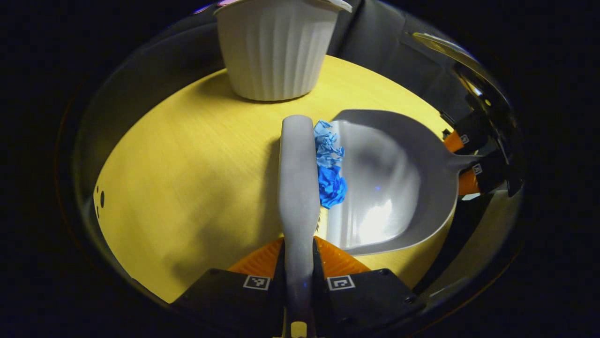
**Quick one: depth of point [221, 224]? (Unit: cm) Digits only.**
14.0

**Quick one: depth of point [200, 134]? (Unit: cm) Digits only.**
18.5

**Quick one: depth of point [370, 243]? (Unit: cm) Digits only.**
14.3

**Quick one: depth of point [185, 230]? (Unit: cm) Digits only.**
12.8

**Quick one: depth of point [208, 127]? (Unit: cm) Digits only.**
19.2

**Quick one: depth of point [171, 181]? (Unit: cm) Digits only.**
15.0

